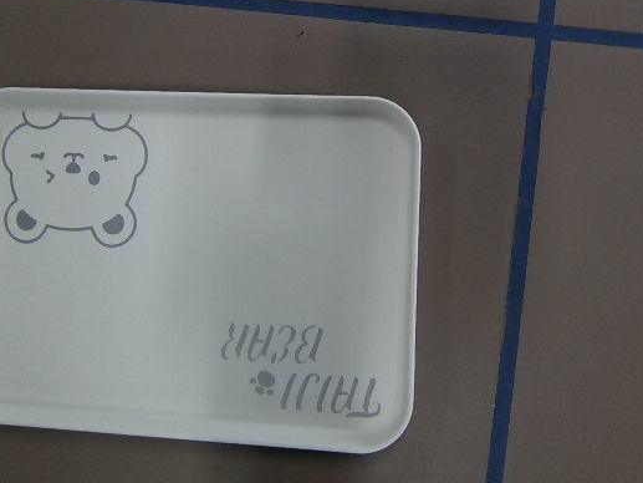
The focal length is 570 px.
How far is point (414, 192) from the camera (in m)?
0.372
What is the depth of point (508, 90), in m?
0.377
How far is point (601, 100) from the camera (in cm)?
37.3
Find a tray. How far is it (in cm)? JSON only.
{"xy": [185, 265], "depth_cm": 38.4}
